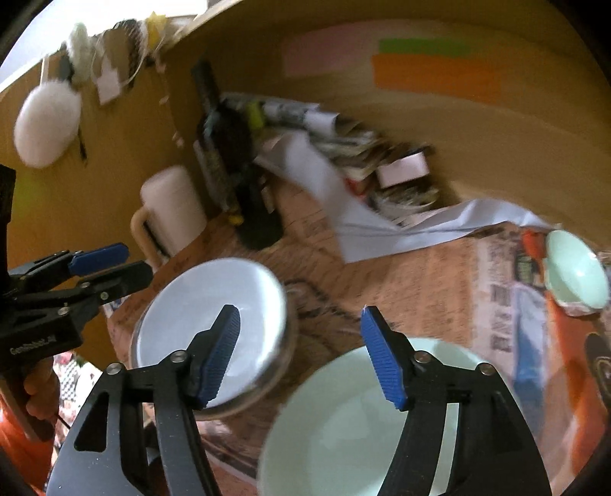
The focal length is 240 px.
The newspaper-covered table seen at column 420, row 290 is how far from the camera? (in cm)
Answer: around 23.9 centimeters
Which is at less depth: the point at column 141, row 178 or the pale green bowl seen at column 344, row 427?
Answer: the pale green bowl seen at column 344, row 427
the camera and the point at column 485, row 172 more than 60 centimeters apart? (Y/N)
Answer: N
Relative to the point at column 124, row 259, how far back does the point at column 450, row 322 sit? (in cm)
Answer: around 3.6 centimeters
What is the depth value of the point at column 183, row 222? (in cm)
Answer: around 31.1 centimeters
